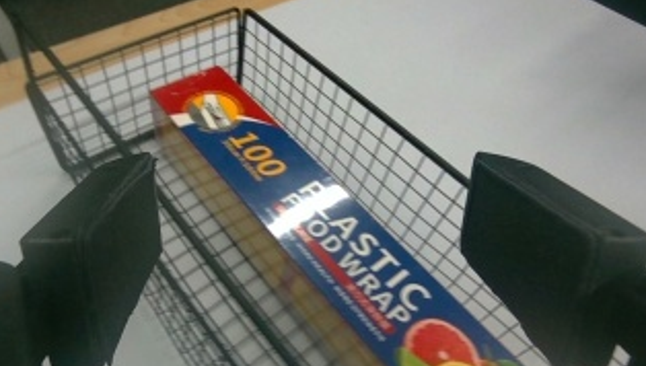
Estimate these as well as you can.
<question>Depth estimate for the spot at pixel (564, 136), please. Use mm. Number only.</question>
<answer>396</answer>
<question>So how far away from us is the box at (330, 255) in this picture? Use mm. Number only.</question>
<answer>218</answer>
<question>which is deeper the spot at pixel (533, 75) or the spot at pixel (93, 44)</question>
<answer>spot at pixel (533, 75)</answer>
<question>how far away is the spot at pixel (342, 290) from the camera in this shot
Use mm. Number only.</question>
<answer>207</answer>
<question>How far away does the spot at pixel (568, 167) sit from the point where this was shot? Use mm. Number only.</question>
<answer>372</answer>
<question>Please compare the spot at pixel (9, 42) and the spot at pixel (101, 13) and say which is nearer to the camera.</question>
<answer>spot at pixel (9, 42)</answer>
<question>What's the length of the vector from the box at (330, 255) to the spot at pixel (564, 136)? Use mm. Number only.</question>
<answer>278</answer>
